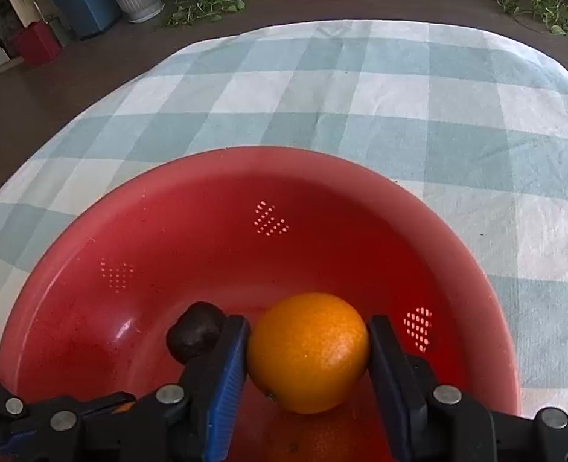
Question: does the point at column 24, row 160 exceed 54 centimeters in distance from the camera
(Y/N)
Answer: Y

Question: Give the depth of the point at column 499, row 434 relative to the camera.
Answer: 6.5 centimeters

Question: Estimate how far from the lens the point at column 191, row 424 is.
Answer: 7.4 centimeters

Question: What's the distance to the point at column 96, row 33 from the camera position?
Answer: 193.9 centimeters

